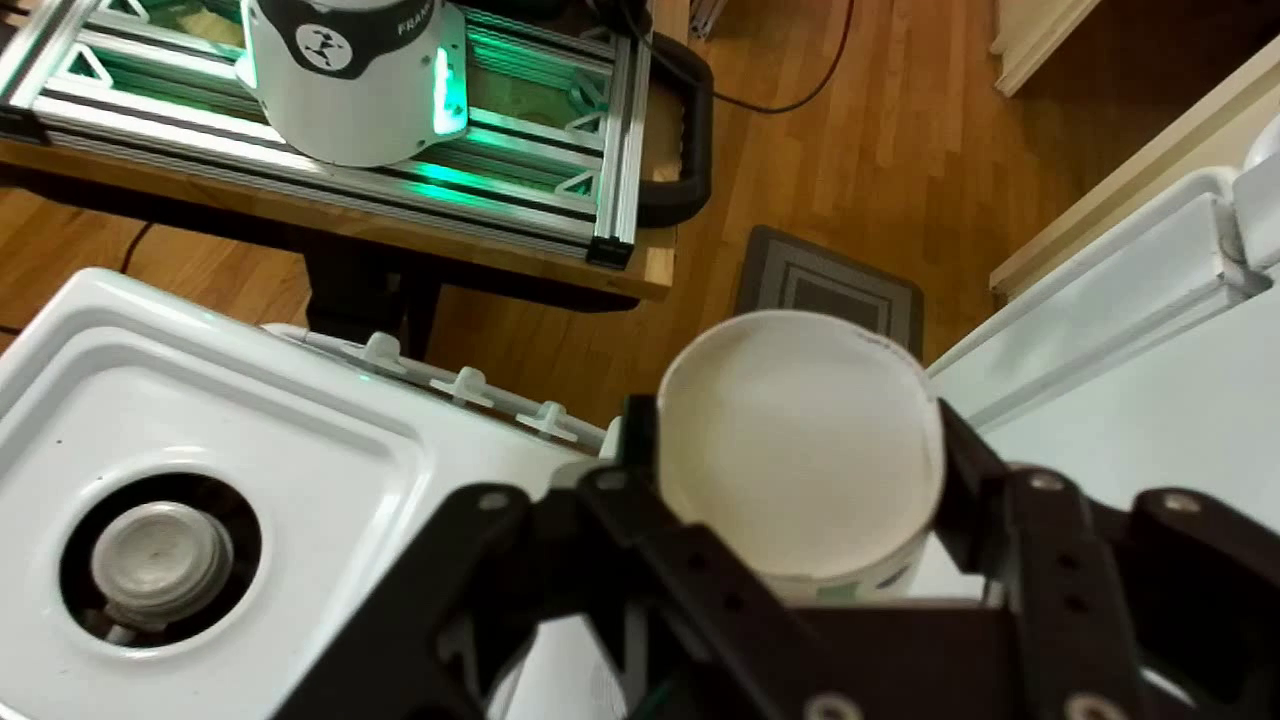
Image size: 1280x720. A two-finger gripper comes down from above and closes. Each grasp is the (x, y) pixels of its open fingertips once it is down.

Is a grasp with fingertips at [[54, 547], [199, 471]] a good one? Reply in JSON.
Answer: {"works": false, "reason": "slips"}

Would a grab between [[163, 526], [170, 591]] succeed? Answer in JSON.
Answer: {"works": false, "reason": "too_narrow"}

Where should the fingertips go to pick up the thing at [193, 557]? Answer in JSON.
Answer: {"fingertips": [[100, 624], [219, 503]]}

